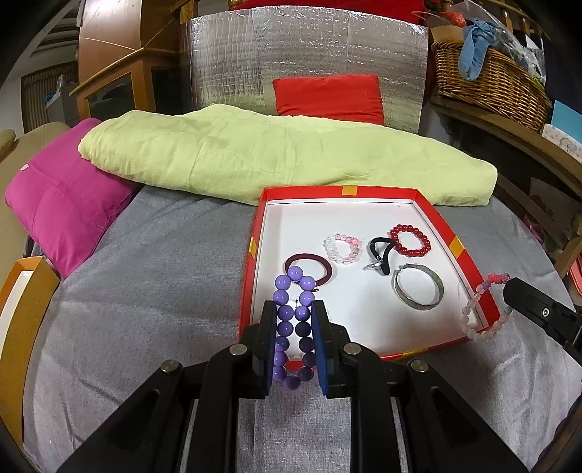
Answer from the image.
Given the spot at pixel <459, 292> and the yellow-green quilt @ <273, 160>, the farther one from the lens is the yellow-green quilt @ <273, 160>.
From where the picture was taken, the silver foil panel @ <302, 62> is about 63.5 centimetres away.
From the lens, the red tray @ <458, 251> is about 23.5 centimetres away.
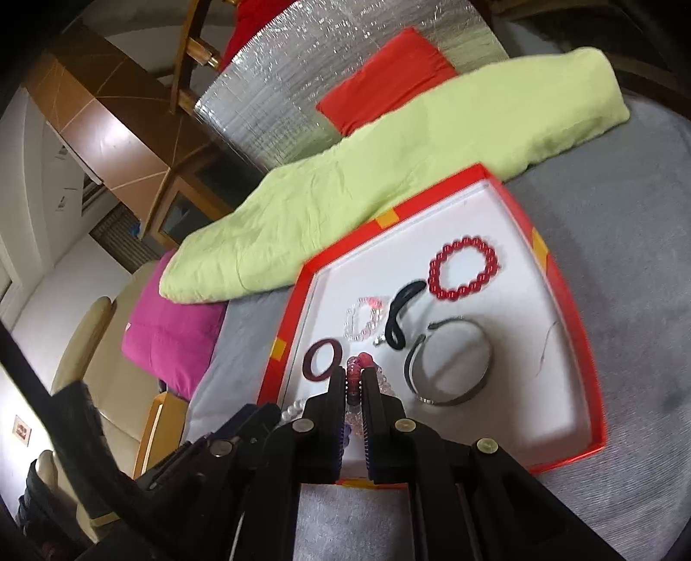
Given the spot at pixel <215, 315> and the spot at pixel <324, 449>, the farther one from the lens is the spot at pixel <215, 315>.
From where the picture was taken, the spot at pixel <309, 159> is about 58.2 centimetres away.
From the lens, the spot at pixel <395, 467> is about 6.6 centimetres away.
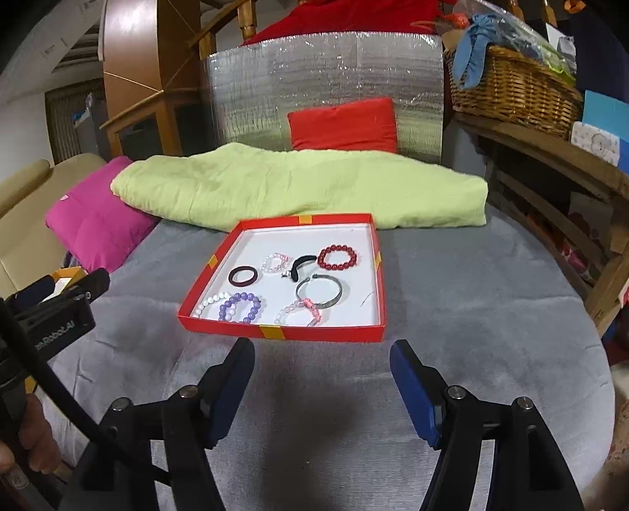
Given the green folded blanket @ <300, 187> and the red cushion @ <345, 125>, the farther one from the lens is the red cushion.
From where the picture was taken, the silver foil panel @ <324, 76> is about 81.5 centimetres away.
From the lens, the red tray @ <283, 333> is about 27.7 centimetres away.
